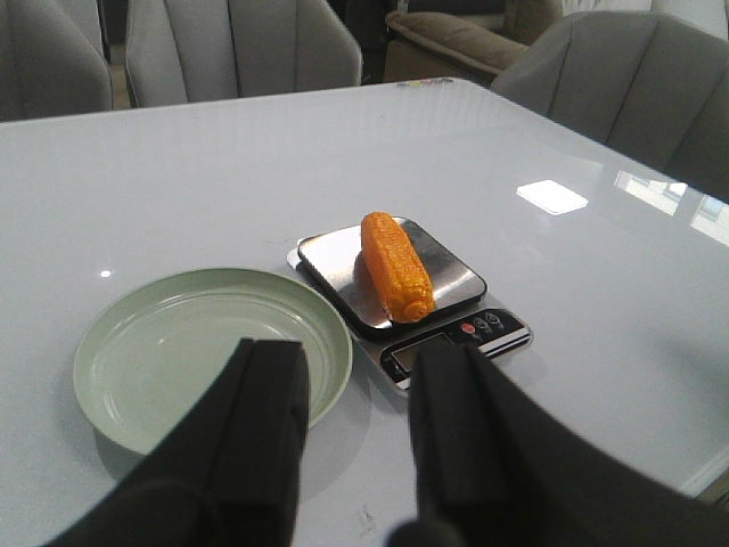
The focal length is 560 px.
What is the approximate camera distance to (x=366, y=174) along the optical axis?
0.748m

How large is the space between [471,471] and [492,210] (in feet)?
2.140

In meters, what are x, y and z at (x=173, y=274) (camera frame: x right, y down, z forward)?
(-0.164, 0.022, 0.480)

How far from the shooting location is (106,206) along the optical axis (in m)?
0.612

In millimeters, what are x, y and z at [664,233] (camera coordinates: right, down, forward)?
(378, -19, 711)

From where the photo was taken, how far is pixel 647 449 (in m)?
0.425

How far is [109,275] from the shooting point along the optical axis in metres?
0.518

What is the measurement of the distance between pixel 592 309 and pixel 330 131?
18.59 inches

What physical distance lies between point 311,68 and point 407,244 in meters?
0.845

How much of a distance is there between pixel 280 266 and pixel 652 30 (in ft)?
3.123

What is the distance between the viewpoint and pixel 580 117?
1.158 metres

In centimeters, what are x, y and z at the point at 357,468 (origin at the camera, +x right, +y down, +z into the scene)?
(-0.6, 15.0, 38.1)

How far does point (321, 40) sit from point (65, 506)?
1.044 m

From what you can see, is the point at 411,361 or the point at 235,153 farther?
the point at 235,153

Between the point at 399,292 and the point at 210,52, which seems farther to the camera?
the point at 210,52

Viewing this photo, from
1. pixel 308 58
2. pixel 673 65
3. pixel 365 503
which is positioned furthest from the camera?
pixel 308 58

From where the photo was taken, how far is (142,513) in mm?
66

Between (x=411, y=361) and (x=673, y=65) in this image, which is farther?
(x=673, y=65)

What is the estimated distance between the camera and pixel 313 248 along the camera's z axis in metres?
0.521

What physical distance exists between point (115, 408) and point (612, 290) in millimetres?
483

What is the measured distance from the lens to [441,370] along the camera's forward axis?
10.1cm

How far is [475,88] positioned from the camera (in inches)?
44.01

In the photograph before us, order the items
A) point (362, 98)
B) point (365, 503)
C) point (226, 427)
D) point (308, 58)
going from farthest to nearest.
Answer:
point (308, 58), point (362, 98), point (365, 503), point (226, 427)
